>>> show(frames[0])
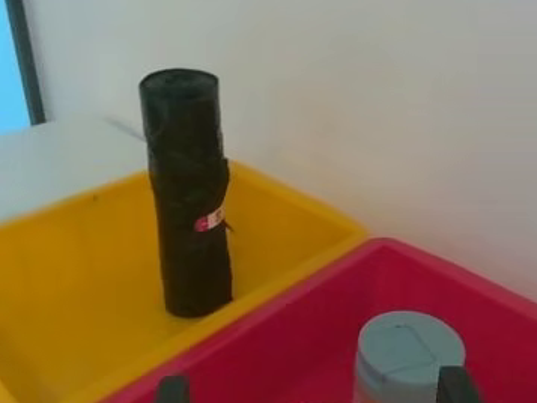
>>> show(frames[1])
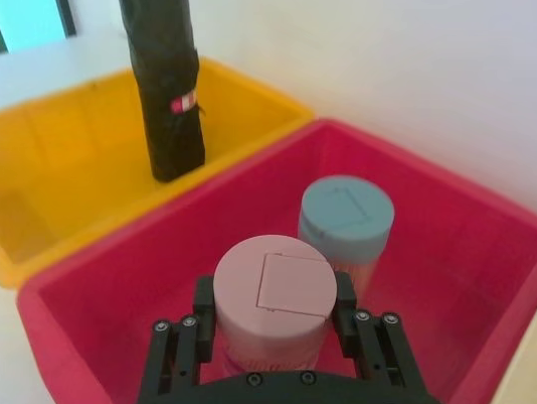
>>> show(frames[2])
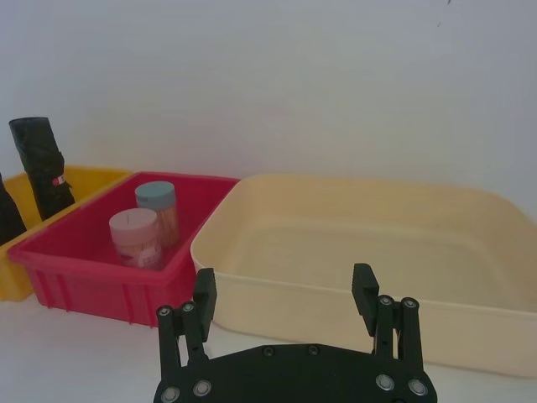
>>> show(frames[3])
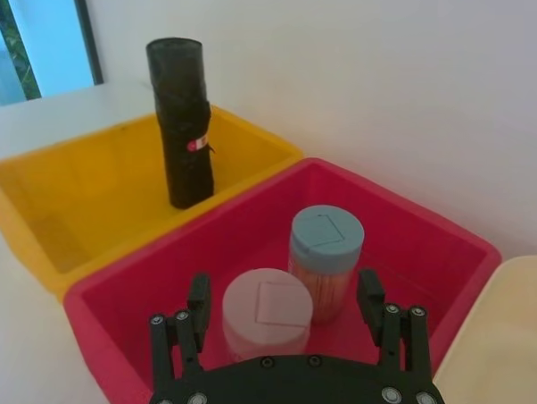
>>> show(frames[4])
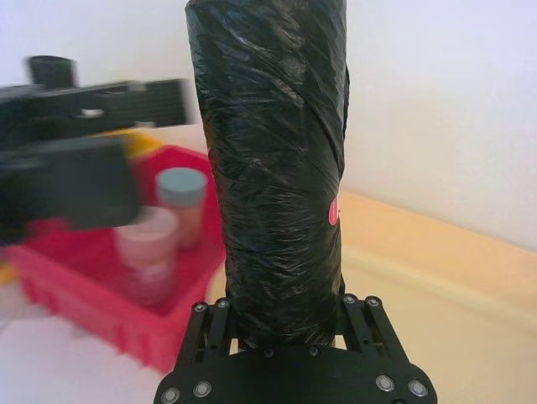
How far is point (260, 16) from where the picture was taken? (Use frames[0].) 45.7cm.
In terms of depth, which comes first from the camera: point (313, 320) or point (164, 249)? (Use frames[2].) Point (313, 320).
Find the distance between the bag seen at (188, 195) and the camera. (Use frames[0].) 35.3cm.
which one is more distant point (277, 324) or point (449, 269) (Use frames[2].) Point (449, 269).
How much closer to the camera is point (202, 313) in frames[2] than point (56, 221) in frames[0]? 26.9cm.
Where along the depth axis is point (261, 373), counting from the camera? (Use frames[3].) 10.6cm.
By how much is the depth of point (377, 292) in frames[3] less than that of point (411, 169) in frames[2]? 32.2cm.
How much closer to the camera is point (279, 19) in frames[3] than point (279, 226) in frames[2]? 12.5cm.
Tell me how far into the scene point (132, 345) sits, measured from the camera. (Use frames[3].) 25.3cm.
